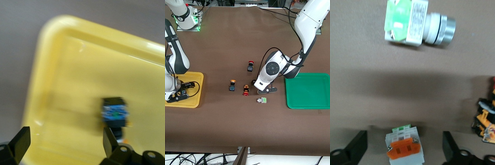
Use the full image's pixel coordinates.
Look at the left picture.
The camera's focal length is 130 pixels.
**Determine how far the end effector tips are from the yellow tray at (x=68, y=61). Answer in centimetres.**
10.2

